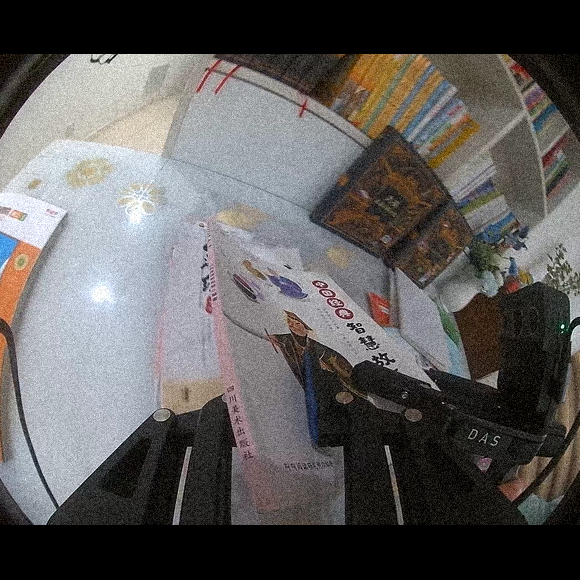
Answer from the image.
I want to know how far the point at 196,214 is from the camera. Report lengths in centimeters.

27 cm.

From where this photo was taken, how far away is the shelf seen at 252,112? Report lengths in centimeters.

26 cm.

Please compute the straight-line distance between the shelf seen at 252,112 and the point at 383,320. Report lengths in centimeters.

39 cm.

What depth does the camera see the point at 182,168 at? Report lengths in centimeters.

30 cm.

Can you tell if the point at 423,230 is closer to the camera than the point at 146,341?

No.

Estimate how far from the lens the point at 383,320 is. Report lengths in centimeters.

35 cm.

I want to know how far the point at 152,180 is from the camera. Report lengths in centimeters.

26 cm.

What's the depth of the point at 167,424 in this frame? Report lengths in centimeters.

6 cm.

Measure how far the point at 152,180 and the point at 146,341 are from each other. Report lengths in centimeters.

24 cm.

